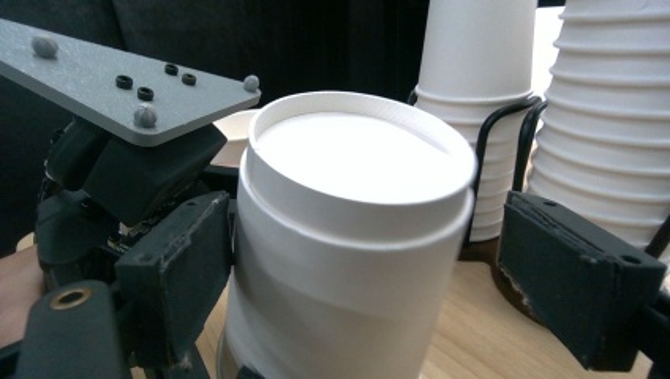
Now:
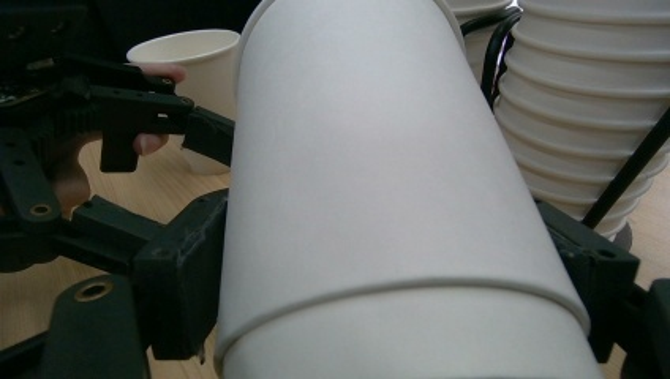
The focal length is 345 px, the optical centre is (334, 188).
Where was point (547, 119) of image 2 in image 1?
[580, 191]
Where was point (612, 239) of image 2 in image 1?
hidden
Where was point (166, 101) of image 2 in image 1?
hidden
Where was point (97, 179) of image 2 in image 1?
hidden
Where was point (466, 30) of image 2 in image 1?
[499, 115]
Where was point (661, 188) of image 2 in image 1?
out of view
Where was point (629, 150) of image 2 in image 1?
[659, 219]
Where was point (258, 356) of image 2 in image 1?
out of view
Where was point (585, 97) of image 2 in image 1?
[613, 174]
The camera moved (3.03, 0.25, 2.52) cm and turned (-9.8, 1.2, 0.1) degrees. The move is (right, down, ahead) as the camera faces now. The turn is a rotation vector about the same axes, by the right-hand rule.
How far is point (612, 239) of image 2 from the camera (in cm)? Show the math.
Same point in image 1: hidden, so can't triangulate
Estimated depth ≈ 20.6 cm
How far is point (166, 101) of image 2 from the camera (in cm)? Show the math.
Same point in image 1: hidden, so can't triangulate
Estimated depth ≈ 17.3 cm
